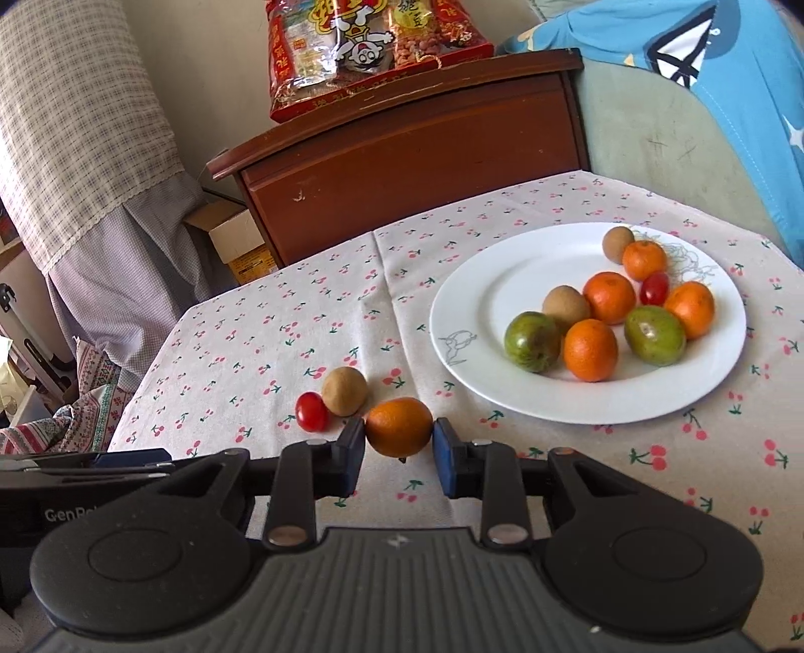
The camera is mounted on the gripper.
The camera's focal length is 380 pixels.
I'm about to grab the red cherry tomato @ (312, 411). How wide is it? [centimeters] 1.9 centimeters
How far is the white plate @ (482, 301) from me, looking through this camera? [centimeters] 24.5 centimeters
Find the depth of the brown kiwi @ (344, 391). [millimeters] 203 millimeters
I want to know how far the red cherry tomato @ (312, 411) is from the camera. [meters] 0.205 meters
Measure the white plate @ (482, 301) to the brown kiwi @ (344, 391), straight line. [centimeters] 10.9 centimeters
